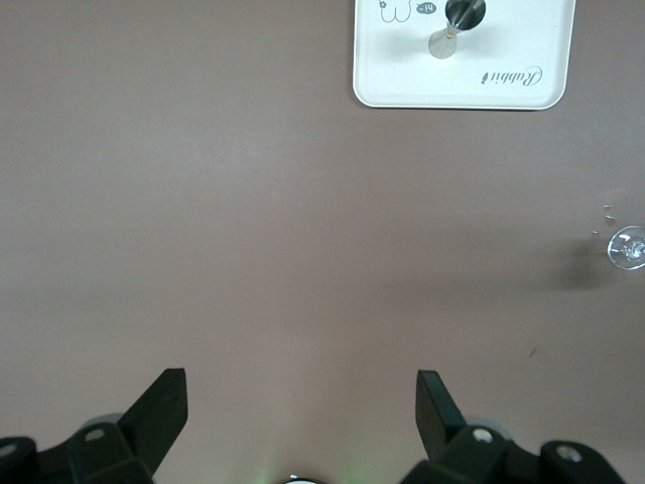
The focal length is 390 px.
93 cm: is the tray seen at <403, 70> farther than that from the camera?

no

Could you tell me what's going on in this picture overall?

Two black gripper fingers reach in from the bottom of the view over a mostly empty surface. At the top there is a white tray with a shiny, narrow-waisted object on it, and a clear glass-like object sits at the right edge with a few droplets beside it.

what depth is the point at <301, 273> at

63.6 cm

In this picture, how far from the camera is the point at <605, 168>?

58.9 cm

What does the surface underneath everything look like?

It is a plain, smooth greyish-beige surface with a soft sheen.

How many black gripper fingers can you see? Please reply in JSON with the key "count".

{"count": 2}

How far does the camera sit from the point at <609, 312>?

62.4 cm

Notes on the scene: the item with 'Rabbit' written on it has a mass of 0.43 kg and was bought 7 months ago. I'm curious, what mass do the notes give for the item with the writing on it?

The notes give its mass as 0.43 kg.

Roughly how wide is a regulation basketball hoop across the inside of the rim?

A regulation basketball hoop is about 18 inches (46 cm) across inside the rim.

